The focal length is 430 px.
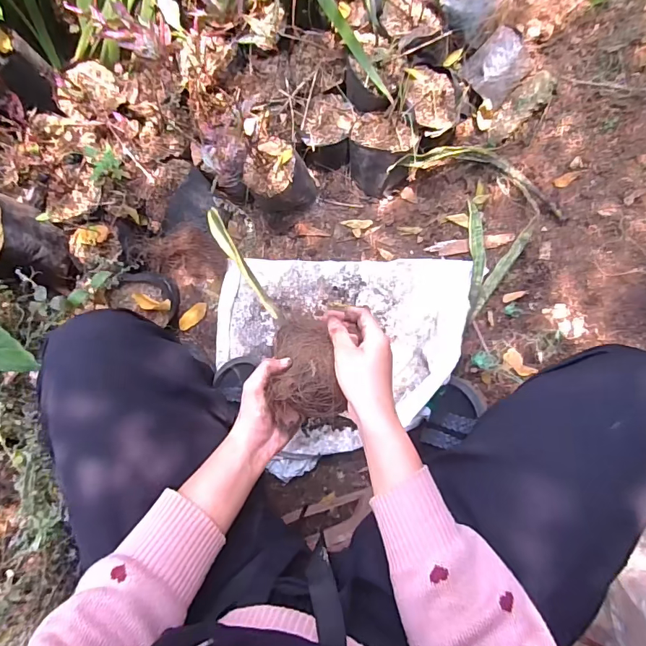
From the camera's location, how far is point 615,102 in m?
0.713

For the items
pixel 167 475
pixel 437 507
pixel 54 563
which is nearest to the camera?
pixel 437 507

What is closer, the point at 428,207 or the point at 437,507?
the point at 437,507

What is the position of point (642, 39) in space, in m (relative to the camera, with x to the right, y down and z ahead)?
(0.515, -0.457, 0.674)

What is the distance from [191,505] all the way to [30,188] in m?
0.689

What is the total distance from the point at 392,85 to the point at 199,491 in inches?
27.10

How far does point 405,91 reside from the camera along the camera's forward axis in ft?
2.362

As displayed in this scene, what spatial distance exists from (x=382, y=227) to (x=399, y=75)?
265mm

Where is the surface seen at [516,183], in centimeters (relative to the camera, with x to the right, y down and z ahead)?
(35.0, -25.2, 76.7)

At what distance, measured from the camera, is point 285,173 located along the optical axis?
2.459 feet

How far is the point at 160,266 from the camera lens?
0.864 meters

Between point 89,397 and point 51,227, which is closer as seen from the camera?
point 89,397

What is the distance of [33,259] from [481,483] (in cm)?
77.5

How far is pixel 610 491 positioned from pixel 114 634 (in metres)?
0.396

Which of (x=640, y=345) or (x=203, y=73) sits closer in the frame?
(x=640, y=345)

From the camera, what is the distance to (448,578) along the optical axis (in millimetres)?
345

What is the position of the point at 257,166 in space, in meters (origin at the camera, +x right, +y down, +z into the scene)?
(-0.114, -0.273, 0.746)

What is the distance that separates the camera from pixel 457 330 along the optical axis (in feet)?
2.323

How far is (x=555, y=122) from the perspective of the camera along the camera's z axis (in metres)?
0.751

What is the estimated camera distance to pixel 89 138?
793 millimetres

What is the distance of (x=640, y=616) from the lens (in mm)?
552

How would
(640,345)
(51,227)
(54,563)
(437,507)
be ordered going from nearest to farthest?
(437,507) → (54,563) → (640,345) → (51,227)

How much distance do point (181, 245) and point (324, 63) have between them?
423 millimetres
